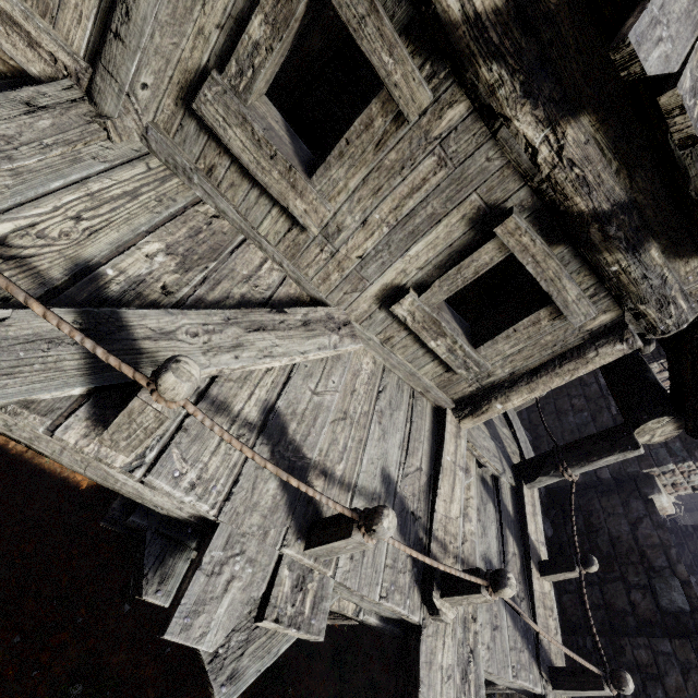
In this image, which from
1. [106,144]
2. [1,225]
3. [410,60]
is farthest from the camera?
[106,144]

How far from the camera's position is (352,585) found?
2684mm

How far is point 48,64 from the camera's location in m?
2.69

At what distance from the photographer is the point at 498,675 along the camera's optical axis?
139 inches

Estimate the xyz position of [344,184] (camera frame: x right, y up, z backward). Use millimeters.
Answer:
(-43, 1442, -3066)

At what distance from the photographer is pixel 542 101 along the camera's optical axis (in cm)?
236

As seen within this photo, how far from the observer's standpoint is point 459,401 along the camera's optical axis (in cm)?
450

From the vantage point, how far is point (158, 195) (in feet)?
9.55

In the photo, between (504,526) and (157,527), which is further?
(504,526)

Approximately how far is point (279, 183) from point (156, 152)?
1107mm

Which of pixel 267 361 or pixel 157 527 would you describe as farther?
pixel 267 361

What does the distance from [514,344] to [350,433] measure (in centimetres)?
197

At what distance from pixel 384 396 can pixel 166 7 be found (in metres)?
3.65

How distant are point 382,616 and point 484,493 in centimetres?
255

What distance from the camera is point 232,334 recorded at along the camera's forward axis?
273 cm

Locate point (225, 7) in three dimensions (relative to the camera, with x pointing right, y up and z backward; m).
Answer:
(-0.87, 2.40, -2.45)

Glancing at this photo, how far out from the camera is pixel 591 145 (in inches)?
98.9

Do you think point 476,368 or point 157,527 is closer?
point 157,527

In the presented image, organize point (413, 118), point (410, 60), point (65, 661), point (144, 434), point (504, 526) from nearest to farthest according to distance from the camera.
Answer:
point (144, 434) < point (410, 60) < point (413, 118) < point (65, 661) < point (504, 526)

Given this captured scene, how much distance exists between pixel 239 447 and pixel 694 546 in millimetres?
15336

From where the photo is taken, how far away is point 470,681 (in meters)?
3.29

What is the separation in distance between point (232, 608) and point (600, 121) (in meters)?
3.99

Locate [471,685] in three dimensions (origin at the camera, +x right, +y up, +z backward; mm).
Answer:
(1149, -3152, -3270)
